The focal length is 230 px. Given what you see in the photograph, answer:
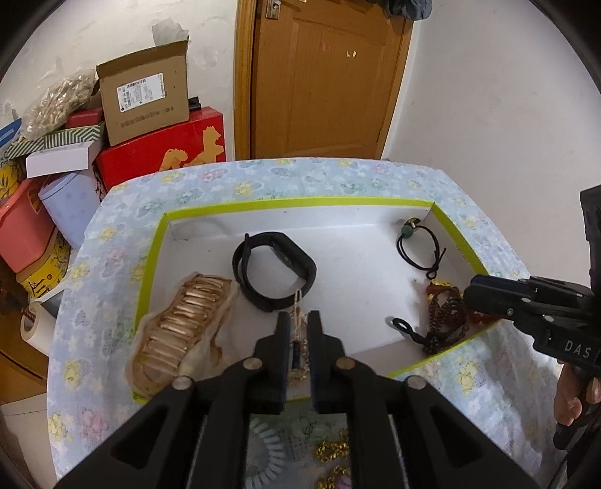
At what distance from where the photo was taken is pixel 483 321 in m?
0.150

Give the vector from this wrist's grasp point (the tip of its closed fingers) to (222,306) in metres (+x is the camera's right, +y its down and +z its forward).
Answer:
(-0.039, -0.009, -0.014)

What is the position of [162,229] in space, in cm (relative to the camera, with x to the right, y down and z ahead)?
(-11.0, -2.4, 16.6)

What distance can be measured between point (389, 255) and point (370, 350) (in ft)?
0.319

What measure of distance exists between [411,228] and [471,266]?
0.246ft

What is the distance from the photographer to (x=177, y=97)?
0.449 metres

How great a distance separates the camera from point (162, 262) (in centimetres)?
16.1

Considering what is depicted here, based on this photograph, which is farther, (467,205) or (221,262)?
(467,205)

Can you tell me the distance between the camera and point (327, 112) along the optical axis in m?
0.882

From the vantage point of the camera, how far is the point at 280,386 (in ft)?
0.236

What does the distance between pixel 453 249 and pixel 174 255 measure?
27.2 cm

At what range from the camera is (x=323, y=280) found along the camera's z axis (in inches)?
7.12

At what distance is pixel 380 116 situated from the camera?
105.2cm

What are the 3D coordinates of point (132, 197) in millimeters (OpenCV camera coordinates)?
(-214, -79, 237)

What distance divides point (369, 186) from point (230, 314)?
24.0 cm

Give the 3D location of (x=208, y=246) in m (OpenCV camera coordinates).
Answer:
(-0.077, -0.010, 0.192)

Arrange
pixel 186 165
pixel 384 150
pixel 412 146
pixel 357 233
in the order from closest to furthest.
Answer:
pixel 357 233 → pixel 186 165 → pixel 412 146 → pixel 384 150

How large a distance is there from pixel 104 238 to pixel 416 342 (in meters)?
0.317

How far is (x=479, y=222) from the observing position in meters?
0.275

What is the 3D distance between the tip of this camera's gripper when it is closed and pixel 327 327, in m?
0.035

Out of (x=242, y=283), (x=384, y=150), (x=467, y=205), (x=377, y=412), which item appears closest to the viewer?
(x=377, y=412)

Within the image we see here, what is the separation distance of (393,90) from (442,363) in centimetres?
134.7

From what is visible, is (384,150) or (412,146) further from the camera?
(384,150)

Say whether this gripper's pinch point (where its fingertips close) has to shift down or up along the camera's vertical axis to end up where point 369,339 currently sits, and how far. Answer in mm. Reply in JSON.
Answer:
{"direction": "down", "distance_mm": 23}

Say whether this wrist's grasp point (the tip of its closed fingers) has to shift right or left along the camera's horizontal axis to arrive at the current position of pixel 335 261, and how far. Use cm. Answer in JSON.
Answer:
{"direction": "right", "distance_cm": 3.3}

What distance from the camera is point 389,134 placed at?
3.910 ft

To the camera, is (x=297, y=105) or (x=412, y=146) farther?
(x=412, y=146)
